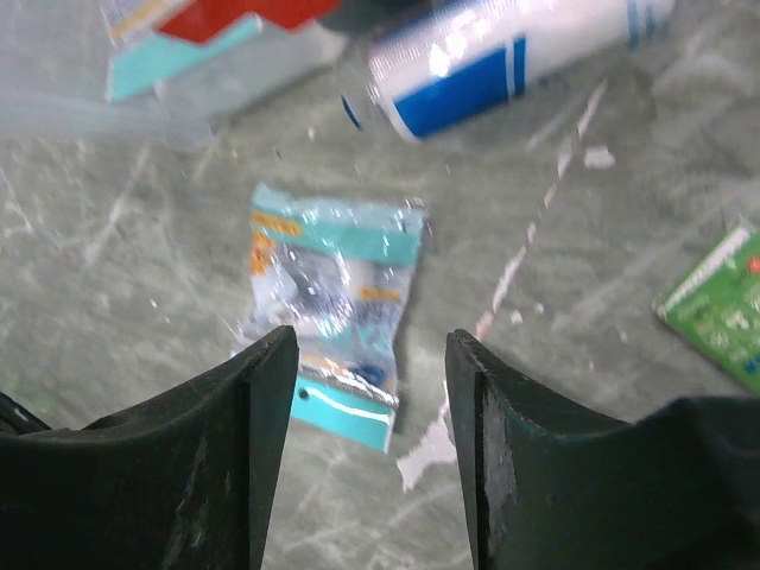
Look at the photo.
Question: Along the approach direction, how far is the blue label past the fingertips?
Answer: 4.6 cm.

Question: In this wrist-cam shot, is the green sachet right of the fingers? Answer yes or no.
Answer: Yes.

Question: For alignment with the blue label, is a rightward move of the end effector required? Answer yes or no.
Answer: Yes.

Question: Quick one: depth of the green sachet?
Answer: 12.7 cm.

